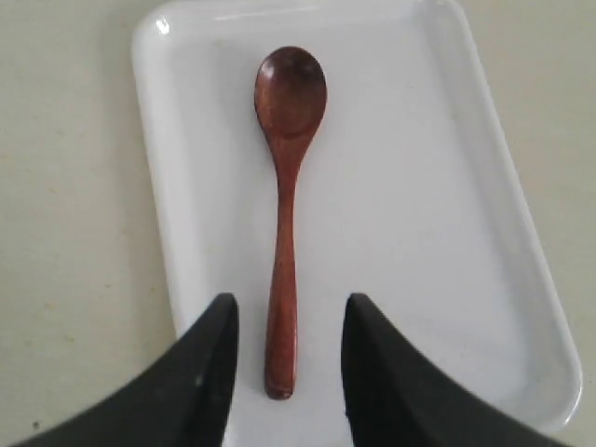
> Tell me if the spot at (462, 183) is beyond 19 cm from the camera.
Yes.
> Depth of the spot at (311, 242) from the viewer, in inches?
9.9 in.
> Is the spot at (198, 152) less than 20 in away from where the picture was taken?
Yes.
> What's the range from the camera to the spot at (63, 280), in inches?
9.1 in.
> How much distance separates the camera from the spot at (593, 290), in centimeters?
26.5 cm.
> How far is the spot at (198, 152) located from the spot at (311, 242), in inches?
3.1 in.
